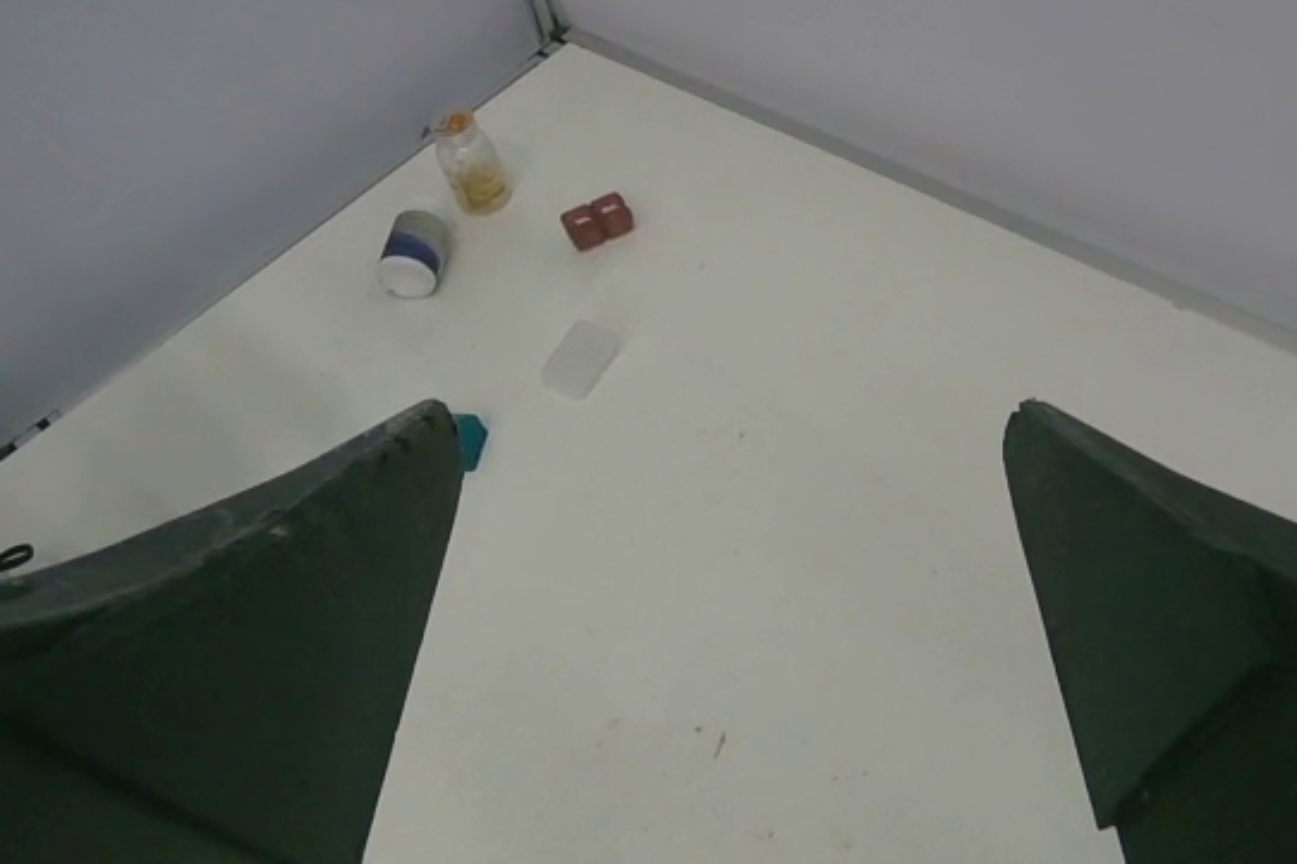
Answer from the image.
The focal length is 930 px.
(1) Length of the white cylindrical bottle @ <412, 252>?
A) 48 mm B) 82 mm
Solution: B)
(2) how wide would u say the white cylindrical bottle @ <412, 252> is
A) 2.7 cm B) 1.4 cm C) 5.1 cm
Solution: C)
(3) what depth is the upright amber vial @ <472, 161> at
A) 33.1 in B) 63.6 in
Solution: A)
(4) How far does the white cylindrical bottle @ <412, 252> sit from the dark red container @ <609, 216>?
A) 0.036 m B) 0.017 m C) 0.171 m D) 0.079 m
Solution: C)
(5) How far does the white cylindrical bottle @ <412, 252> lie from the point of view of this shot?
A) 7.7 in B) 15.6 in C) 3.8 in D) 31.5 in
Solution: D)
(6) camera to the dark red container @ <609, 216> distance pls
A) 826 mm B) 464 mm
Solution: A)
